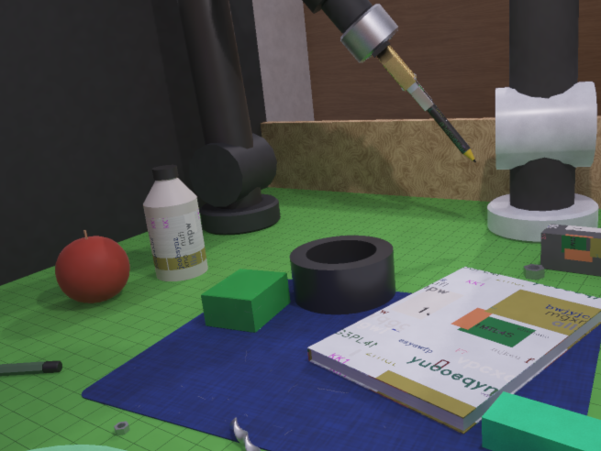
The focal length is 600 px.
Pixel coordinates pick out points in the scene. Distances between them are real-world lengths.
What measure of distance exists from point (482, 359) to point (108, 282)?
41.8cm

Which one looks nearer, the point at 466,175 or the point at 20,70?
the point at 20,70

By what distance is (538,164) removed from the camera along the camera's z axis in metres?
0.734

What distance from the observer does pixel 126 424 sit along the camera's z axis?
445 millimetres

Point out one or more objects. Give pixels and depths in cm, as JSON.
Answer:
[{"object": "book", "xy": [461, 343], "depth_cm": 48.9}, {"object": "block", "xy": [574, 445], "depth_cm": 34.1}]

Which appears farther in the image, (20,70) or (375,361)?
(20,70)

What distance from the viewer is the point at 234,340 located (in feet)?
1.862

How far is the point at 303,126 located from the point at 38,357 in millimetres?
675

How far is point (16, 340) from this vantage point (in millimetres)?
624

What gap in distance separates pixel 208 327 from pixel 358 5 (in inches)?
16.87

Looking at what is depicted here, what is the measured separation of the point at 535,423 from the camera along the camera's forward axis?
36.4cm

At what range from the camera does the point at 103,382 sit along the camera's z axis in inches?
20.36

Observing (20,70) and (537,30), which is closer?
(537,30)

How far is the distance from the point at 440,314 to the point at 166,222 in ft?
1.152

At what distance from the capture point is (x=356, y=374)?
1.548ft

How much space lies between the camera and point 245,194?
2.999ft

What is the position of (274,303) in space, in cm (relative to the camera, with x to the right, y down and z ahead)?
(-2.6, 8.0, 60.8)

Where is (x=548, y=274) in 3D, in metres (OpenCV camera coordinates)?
(0.269, 0.053, 0.642)
